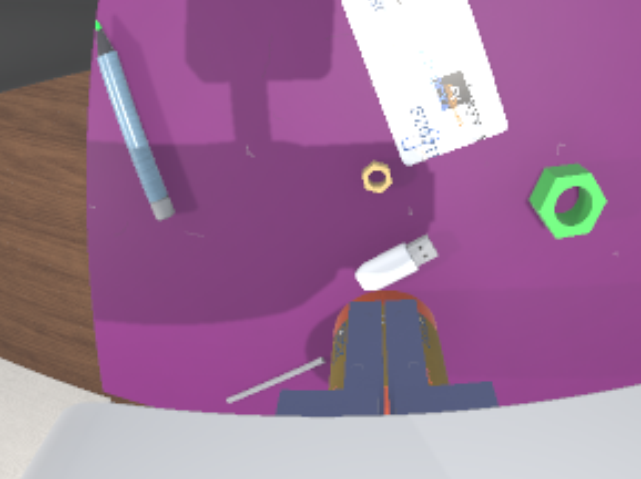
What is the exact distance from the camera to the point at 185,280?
267 millimetres

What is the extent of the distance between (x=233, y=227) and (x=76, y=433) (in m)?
0.20

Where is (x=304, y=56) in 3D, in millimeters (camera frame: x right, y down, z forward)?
(-8, -83, 210)

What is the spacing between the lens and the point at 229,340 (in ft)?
0.93

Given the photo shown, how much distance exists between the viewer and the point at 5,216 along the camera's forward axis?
52.06 inches

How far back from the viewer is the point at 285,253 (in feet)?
0.83

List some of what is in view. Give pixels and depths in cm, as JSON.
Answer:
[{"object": "nut", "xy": [371, 185], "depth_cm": 22.8}, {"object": "plug", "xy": [395, 265], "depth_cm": 24.0}, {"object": "pen", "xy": [131, 127], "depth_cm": 22.2}, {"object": "card", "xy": [426, 60], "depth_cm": 20.5}]

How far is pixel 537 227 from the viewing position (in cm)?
23.6

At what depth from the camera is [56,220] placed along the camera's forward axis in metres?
1.31

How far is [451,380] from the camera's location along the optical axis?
0.928 feet

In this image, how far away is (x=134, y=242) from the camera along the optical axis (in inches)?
10.25

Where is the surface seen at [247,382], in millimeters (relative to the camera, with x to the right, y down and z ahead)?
(-47, 90, 296)
